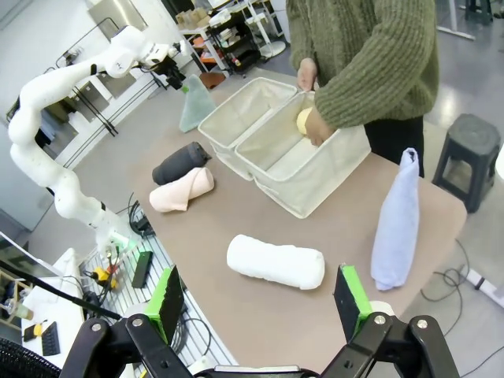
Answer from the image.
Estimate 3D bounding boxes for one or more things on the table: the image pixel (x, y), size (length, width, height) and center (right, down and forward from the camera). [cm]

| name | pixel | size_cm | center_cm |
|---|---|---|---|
| light blue rolled towel | [396, 235] | [20.7, 8.0, 18.6] | [27.0, 6.7, 47.9] |
| white rolled towel | [303, 268] | [21.2, 7.8, 7.9] | [5.6, 16.6, 59.8] |

